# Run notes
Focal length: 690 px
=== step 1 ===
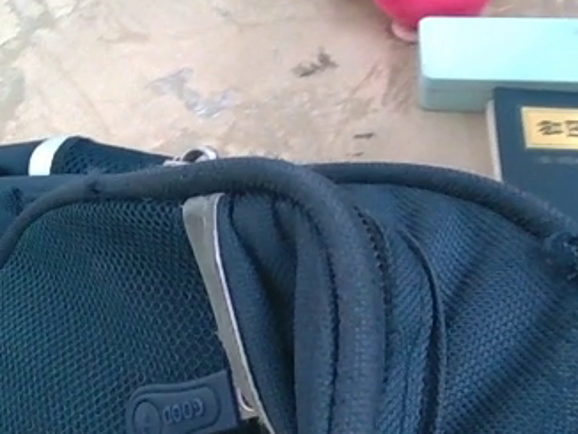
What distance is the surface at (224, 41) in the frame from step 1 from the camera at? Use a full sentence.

Measured from the camera, the surface at (224, 41) in the frame from step 1 is 48.5cm away.

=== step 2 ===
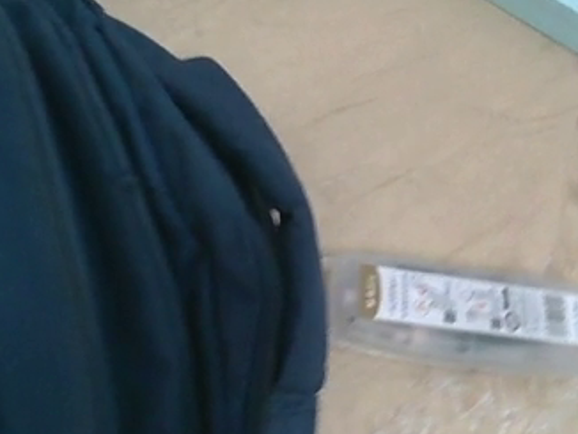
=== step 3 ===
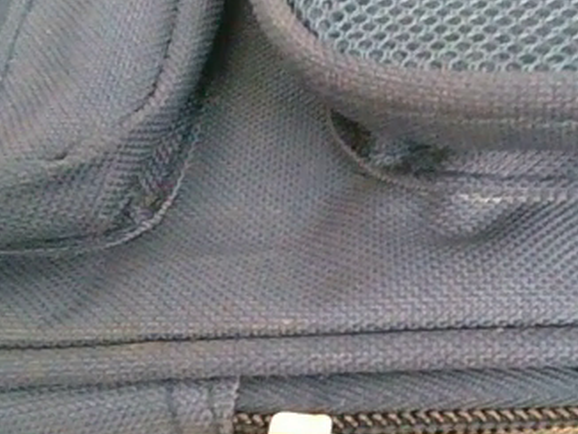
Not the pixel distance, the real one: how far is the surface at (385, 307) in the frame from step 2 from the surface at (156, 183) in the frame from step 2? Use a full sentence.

The straight-line distance between the surface at (385, 307) in the frame from step 2 and the surface at (156, 183) in the frame from step 2 is 11.0cm.

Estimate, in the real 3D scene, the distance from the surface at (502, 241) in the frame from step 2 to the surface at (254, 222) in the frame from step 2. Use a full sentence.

Taking depth into account, the surface at (502, 241) in the frame from step 2 and the surface at (254, 222) in the frame from step 2 are 15.4cm apart.

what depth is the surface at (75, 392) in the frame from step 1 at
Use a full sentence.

The surface at (75, 392) in the frame from step 1 sits 12.9cm from the camera.

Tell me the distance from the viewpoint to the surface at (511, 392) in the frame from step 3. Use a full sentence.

The depth of the surface at (511, 392) in the frame from step 3 is 8.6cm.

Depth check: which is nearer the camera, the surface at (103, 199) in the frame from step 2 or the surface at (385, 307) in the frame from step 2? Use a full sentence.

For the surface at (103, 199) in the frame from step 2 versus the surface at (385, 307) in the frame from step 2, closer to the camera is the surface at (103, 199) in the frame from step 2.

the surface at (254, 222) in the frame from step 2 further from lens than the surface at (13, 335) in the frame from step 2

yes

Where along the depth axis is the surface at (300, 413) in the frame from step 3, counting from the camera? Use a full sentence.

In camera coordinates, the surface at (300, 413) in the frame from step 3 has a depth of 8.8cm.

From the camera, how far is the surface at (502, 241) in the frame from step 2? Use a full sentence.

Seen from the camera, the surface at (502, 241) in the frame from step 2 lies at a depth of 33.7cm.

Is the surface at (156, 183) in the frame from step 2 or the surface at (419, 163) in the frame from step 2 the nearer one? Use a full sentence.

The surface at (156, 183) in the frame from step 2 and the surface at (419, 163) in the frame from step 2 differ in depth, and the closer of them is the surface at (156, 183) in the frame from step 2.

